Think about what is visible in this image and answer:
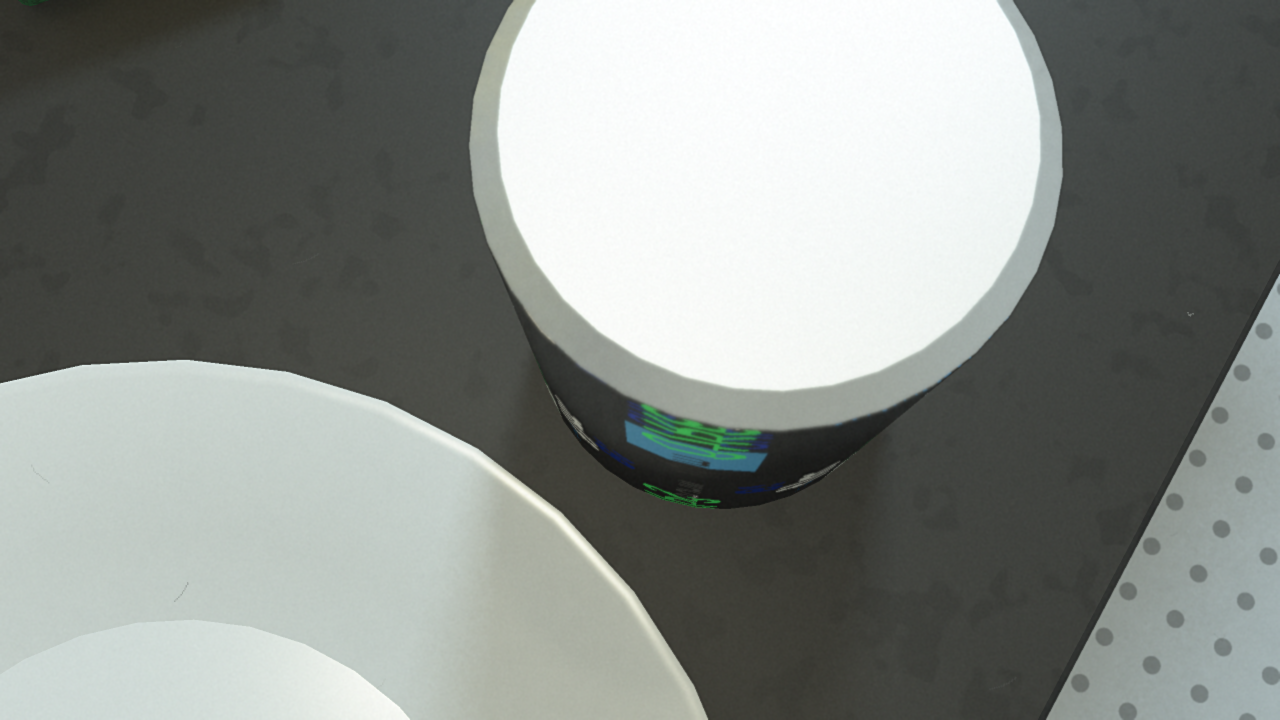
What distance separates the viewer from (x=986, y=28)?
6.02 inches

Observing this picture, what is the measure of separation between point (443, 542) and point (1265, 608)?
1.105 metres

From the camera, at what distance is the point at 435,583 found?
235 mm

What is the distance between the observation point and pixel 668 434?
0.163 meters

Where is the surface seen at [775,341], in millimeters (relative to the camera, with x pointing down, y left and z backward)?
(-2, -16, -145)

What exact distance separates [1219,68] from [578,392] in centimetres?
18.0

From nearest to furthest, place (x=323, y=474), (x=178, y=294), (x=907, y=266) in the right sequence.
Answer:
(x=907, y=266), (x=323, y=474), (x=178, y=294)

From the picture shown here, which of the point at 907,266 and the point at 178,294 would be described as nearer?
the point at 907,266

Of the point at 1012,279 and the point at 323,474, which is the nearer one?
the point at 1012,279

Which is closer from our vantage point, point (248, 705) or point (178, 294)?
point (248, 705)

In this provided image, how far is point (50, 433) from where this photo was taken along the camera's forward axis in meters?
0.234

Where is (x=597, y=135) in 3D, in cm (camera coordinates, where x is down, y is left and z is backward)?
(-2.7, 0.5, -15.0)

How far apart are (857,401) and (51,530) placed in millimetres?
170

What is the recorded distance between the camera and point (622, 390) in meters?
0.147

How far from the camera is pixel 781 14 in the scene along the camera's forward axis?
0.153m

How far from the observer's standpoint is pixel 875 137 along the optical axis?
150 millimetres

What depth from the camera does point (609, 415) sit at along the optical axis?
0.172 metres

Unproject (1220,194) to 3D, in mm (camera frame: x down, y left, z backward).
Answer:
(-35, -124, -264)

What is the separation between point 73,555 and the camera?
0.240 m

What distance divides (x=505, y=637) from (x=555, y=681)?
12 mm

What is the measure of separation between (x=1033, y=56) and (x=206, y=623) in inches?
7.23

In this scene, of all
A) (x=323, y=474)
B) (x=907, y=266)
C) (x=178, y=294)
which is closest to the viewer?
(x=907, y=266)

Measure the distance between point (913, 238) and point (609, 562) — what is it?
12.1 cm
